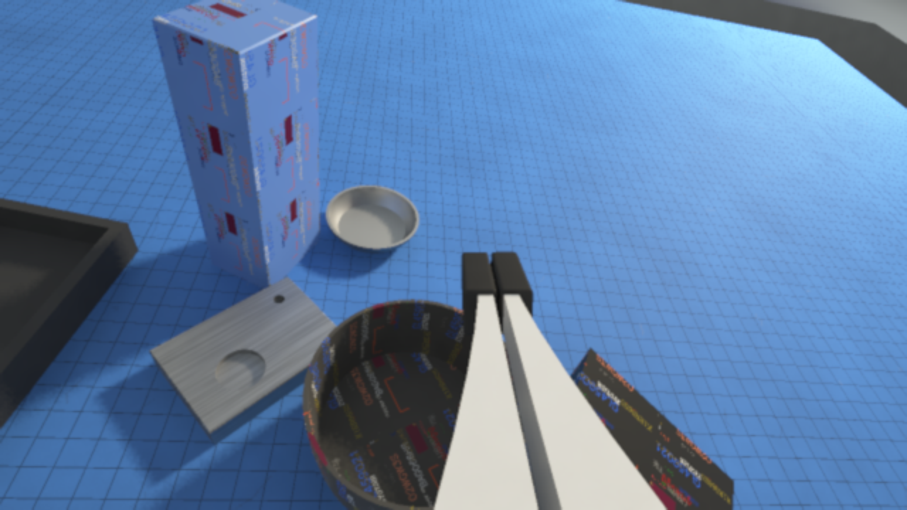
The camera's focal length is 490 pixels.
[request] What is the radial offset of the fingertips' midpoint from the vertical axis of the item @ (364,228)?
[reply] 17.3 cm
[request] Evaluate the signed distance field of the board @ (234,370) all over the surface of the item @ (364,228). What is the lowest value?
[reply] 4.6 cm
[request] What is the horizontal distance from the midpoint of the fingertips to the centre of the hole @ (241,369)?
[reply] 10.4 cm
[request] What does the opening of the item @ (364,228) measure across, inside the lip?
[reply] 6.2 cm
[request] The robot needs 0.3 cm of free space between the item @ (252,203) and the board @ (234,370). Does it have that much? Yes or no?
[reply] yes
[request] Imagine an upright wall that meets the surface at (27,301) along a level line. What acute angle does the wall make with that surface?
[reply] 90°
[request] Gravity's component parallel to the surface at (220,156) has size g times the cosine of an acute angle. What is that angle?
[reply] 0°
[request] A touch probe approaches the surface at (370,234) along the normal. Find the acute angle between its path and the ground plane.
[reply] 90°
